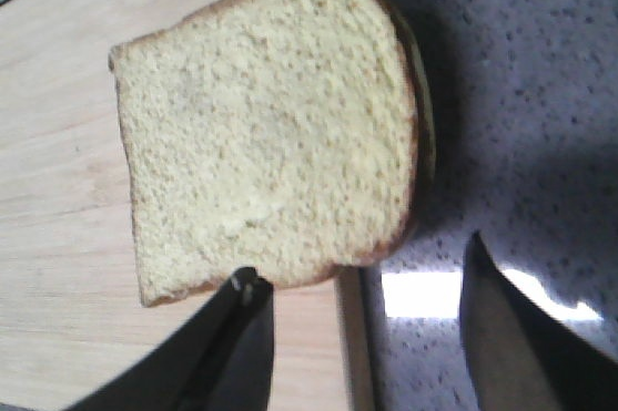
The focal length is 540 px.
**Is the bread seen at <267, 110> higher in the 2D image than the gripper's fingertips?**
Yes.

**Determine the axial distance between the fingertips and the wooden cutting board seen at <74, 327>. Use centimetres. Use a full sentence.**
The approach depth from the fingertips to the wooden cutting board seen at <74, 327> is about 14.3 cm.

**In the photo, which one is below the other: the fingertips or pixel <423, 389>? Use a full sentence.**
In the photo, pixel <423, 389> is below the fingertips.

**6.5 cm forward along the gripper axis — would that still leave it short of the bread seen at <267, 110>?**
Yes.

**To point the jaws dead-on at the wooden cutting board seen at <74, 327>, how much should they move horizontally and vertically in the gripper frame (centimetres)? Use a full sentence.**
Centering the claw on the wooden cutting board seen at <74, 327> means moving it 15.1 cm to the left and 11.9 cm down.

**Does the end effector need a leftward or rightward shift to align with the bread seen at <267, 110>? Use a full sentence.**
To center on the bread seen at <267, 110>, the arm must translate left.

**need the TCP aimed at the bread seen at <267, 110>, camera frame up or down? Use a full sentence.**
To face the bread seen at <267, 110> head-on, the arm should shift in its camera frame up.

